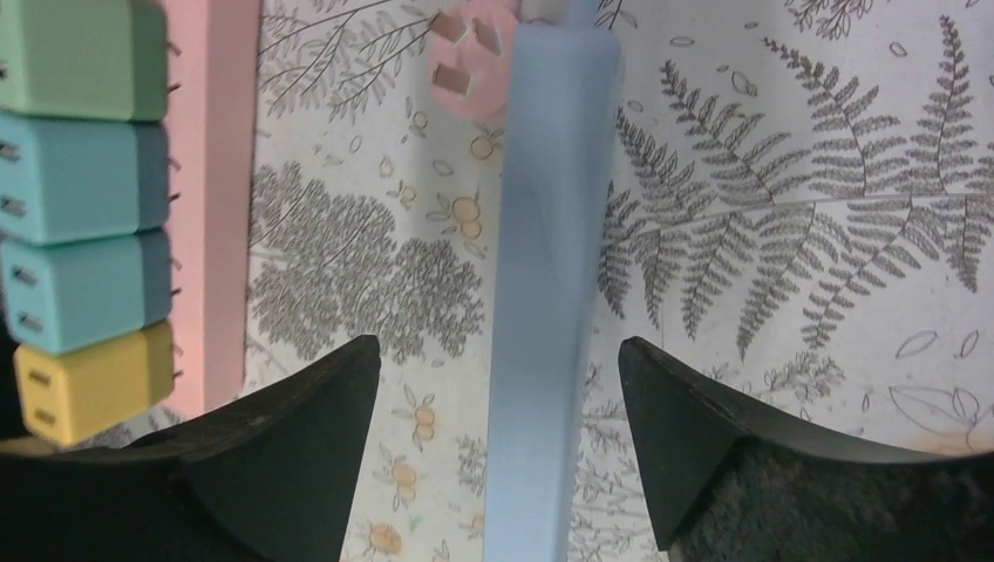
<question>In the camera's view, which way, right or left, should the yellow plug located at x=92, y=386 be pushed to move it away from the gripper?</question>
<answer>left</answer>
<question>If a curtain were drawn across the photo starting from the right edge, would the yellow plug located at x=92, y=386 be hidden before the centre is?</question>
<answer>no</answer>
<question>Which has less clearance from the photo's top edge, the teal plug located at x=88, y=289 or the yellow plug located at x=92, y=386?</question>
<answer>the teal plug</answer>
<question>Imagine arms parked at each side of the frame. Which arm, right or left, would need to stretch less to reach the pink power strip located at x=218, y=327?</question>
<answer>left</answer>
